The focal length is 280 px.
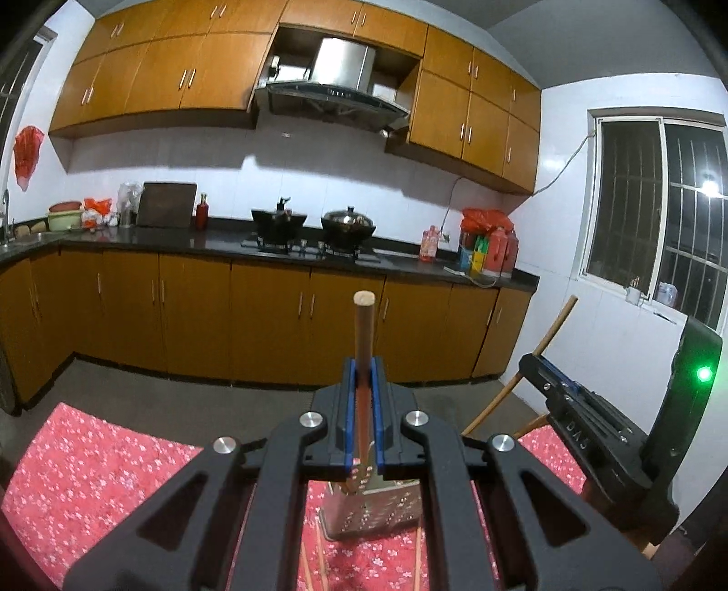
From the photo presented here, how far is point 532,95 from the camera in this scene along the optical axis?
1469 mm

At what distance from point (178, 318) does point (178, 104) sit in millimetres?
1145

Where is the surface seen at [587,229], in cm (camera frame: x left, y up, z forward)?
(-149.3, 44.9, 137.5)

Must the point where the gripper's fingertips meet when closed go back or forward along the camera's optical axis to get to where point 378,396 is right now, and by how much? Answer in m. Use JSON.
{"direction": "back", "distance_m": 0.037}

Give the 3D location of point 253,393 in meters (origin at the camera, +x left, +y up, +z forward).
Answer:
(0.597, -0.524, 1.379)

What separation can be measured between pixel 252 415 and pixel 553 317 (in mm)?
1909

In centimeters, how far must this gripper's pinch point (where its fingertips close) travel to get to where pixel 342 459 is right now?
6.6

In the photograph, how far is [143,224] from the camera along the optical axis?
1333 mm

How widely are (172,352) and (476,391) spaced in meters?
1.925

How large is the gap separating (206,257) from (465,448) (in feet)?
4.262

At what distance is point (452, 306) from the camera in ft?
5.137

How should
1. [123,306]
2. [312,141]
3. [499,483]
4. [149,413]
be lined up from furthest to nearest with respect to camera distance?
[312,141] > [123,306] > [149,413] > [499,483]

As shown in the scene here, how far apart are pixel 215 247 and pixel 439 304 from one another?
3.949 feet

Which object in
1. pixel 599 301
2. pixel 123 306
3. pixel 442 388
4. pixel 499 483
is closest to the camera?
pixel 499 483

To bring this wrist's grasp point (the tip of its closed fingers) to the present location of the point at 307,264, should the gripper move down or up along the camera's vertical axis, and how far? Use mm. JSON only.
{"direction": "up", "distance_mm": 184}

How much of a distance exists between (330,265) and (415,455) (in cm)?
125.0

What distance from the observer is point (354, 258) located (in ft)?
4.731

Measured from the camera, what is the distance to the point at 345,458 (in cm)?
6.6

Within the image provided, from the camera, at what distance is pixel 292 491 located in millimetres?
51

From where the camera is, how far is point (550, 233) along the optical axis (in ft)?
5.316

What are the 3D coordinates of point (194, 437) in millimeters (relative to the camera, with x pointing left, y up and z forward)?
(742, -622, 958)

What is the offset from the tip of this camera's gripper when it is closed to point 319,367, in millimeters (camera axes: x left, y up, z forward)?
(235, -346, 1331)

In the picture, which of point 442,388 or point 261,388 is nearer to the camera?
point 261,388

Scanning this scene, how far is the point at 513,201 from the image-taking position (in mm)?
1948

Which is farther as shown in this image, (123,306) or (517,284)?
(517,284)

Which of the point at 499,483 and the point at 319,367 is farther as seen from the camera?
the point at 319,367

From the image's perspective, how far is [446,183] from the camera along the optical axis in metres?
1.914
